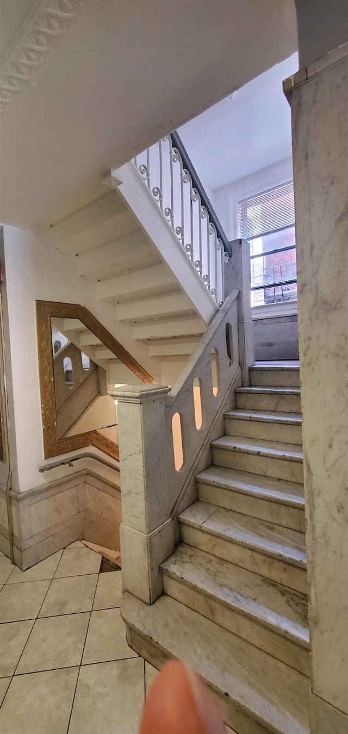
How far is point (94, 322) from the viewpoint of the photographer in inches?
109

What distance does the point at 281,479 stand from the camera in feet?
6.17

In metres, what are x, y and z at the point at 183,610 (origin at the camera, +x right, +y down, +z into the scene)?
(0.05, 1.29, 1.56)

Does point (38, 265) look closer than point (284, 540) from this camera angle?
No

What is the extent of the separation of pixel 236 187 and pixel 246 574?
4.63 m

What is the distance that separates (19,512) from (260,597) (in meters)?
1.81

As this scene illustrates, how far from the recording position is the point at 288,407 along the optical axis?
2.22m

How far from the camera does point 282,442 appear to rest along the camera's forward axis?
208cm

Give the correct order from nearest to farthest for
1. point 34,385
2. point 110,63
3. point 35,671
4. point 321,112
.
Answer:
1. point 321,112
2. point 110,63
3. point 35,671
4. point 34,385

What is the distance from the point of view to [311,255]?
0.93 m

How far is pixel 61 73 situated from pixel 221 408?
205cm

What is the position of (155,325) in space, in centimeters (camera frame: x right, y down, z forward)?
(-18, -41, 293)

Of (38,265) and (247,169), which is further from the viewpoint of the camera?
(247,169)

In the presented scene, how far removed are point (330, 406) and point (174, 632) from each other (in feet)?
4.51

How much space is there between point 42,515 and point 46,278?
195 centimetres

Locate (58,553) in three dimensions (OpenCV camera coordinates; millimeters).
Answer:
(-960, 1555, 2453)

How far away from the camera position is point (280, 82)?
10.5 ft

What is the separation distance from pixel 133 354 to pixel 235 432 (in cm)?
143

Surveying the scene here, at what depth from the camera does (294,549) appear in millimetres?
1456

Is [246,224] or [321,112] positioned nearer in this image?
[321,112]

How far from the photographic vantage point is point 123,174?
1.73m

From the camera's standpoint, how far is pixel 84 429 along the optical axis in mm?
2818

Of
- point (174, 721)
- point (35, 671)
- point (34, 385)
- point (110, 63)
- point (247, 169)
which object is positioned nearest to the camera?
point (174, 721)
